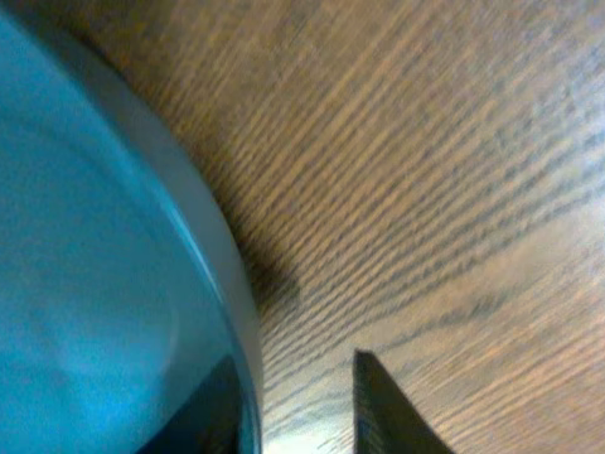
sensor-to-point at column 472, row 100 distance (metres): 0.095
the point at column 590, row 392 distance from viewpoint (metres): 0.116
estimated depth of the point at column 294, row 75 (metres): 0.101
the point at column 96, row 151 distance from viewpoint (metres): 0.109
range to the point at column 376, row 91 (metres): 0.099
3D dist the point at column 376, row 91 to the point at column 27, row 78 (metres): 0.089
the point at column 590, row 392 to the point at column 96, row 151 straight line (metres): 0.152
